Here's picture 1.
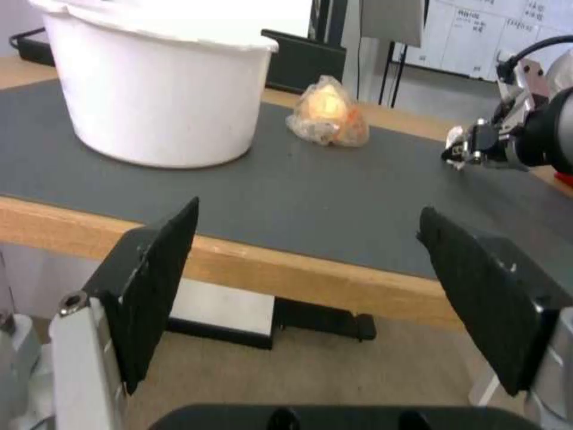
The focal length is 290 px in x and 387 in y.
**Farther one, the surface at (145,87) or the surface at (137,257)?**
surface at (145,87)

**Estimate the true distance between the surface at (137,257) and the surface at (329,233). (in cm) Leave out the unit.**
16.7

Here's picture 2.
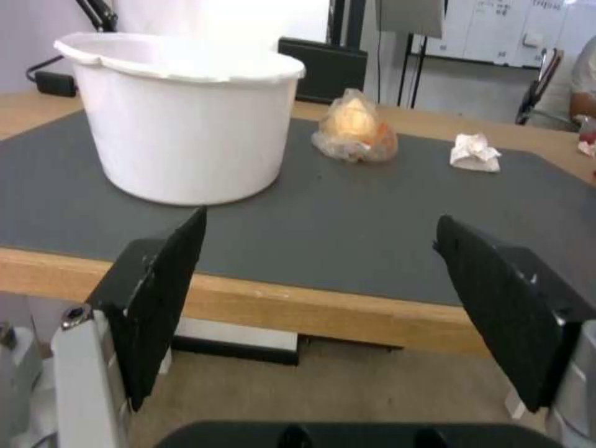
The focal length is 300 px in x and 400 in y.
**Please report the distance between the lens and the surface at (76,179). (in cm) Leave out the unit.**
28.2

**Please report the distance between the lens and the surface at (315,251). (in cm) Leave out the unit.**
24.8

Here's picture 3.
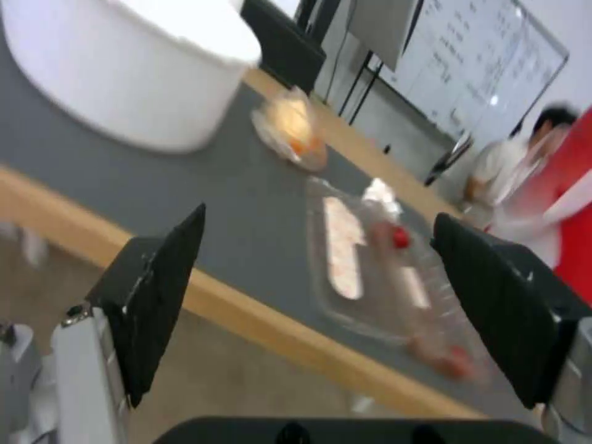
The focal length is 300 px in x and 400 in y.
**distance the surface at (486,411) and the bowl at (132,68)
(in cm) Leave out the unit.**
41.4

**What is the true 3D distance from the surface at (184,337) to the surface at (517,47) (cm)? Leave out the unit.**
320.9

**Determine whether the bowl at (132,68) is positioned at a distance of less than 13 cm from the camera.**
no

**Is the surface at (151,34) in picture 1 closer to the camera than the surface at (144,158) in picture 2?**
yes

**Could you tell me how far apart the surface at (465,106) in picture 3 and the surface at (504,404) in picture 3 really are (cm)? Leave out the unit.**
308.1

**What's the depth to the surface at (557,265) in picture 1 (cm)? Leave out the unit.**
25.6

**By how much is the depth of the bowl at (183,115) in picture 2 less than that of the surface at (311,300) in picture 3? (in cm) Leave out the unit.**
5.2

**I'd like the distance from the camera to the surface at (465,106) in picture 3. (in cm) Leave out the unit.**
289.5

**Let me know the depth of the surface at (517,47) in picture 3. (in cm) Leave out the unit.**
263.1

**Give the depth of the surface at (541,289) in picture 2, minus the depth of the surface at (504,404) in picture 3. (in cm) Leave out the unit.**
-27.2

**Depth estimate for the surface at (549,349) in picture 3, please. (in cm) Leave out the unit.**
7.1

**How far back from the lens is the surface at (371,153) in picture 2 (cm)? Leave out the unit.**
39.0

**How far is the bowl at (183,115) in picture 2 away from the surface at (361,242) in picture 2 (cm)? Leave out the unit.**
16.4

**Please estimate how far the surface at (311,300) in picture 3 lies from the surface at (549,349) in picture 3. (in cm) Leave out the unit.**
21.0

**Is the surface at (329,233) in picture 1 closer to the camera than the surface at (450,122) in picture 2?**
yes

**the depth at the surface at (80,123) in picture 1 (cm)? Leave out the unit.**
25.9

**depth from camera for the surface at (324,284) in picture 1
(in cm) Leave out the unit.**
20.5

